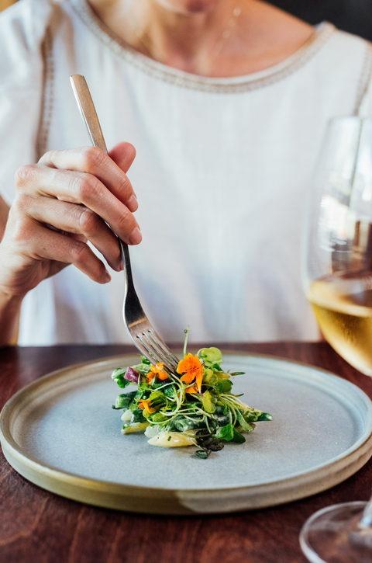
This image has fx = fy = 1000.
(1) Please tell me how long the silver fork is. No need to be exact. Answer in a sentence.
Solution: The actual length of the silver fork is close to 0.19 metres.
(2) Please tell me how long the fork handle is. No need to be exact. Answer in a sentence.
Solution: The actual length of the fork handle is close to 0.14 metres.
